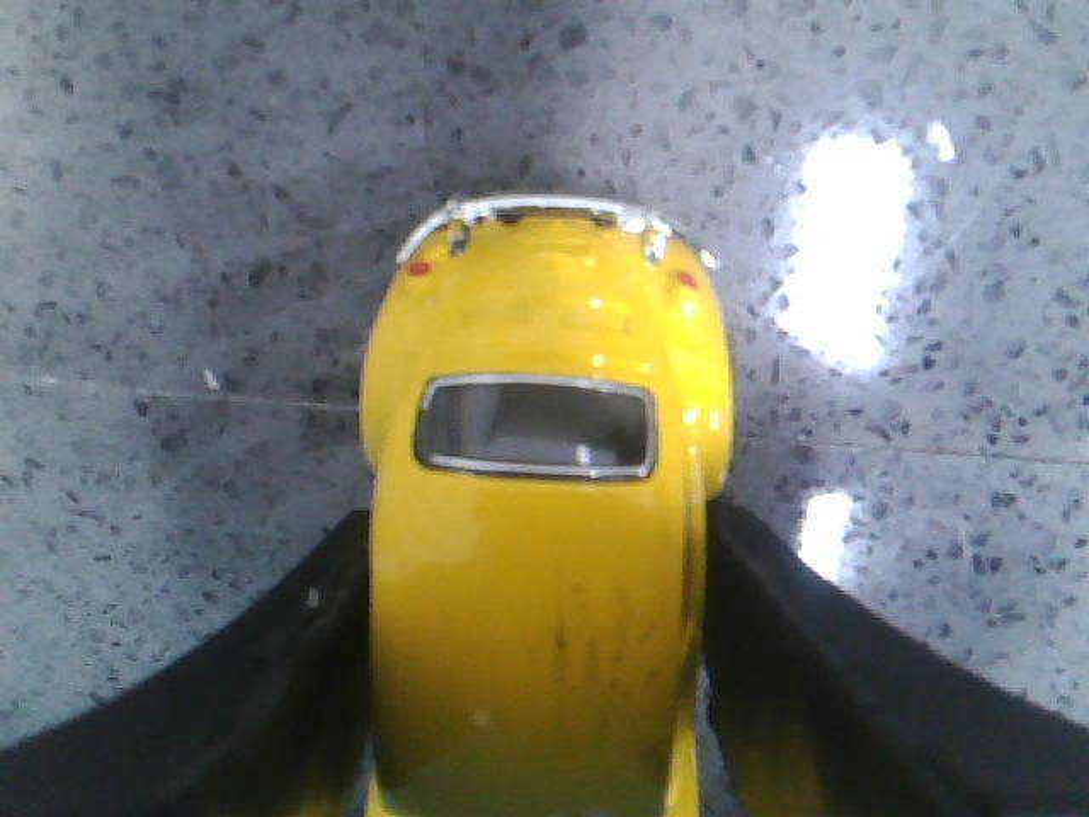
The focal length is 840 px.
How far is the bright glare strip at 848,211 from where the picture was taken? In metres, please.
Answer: 0.110 m
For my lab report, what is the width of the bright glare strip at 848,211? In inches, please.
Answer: 0.5 in
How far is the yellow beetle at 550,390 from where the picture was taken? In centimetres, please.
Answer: 8.9 cm
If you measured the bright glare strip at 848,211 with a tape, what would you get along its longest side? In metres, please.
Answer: 0.030 m
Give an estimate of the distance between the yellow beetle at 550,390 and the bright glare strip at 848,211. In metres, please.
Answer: 0.050 m
